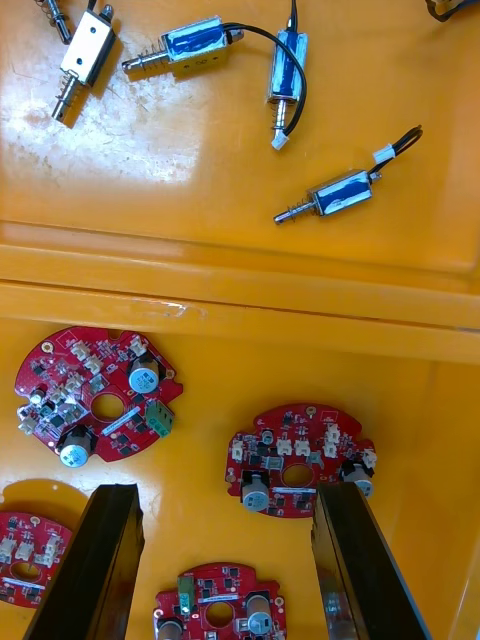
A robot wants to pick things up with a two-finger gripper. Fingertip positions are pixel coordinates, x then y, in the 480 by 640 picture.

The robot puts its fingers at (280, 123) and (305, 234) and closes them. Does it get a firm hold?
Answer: No

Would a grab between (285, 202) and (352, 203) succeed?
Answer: No

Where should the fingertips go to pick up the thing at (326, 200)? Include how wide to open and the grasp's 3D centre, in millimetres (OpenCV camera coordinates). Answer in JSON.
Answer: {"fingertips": [[307, 169], [329, 234]], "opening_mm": 38, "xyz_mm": [49, -59, 217]}

